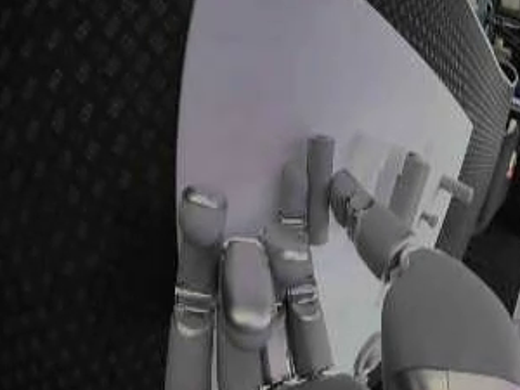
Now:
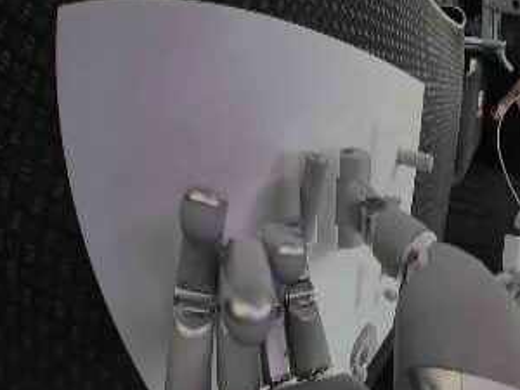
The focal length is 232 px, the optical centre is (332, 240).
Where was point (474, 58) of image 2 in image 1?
[515, 119]
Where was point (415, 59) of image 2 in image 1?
[468, 98]
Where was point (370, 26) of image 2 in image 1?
[436, 49]
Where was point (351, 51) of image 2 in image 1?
[420, 65]
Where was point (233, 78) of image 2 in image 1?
[327, 42]
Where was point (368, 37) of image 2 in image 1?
[435, 59]
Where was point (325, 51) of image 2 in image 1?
[401, 55]
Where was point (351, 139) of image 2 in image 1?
[405, 144]
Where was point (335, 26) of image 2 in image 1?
[412, 38]
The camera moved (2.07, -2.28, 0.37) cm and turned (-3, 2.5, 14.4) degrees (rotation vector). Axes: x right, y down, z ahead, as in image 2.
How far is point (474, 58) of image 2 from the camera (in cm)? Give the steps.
Same point in image 1: (515, 119)
Lens distortion: too large to triangulate
Depth by eye ≈ 105.6 cm
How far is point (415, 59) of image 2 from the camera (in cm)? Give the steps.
Same point in image 1: (468, 98)
Lens distortion: too large to triangulate
Depth by eye ≈ 27.1 cm
